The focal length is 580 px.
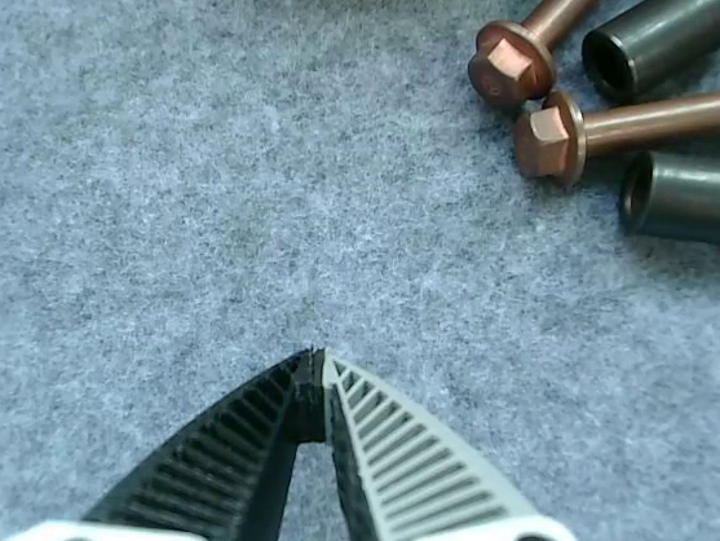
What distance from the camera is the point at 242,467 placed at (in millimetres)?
91

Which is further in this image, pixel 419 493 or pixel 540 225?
pixel 540 225

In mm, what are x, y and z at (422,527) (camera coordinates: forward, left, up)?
(77, -8, -34)

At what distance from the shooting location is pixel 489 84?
5.03 inches

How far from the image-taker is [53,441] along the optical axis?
0.443 ft

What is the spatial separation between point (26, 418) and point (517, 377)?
0.114m

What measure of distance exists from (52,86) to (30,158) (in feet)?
0.061

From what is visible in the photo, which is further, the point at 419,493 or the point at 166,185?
the point at 166,185

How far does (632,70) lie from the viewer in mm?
122

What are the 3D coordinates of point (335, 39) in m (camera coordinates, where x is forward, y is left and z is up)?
(0.140, 0.006, 0.055)

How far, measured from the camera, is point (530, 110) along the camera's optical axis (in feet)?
0.440

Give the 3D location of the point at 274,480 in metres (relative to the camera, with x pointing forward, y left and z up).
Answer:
(0.098, 0.014, -0.035)

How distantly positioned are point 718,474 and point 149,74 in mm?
158

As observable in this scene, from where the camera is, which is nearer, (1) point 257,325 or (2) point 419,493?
(2) point 419,493

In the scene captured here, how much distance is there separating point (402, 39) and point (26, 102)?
9.3cm

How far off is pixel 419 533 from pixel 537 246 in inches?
3.02

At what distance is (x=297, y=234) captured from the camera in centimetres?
13.7

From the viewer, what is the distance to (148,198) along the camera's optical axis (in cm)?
14.0

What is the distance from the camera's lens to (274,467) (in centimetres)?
9.8

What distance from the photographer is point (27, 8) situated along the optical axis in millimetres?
146
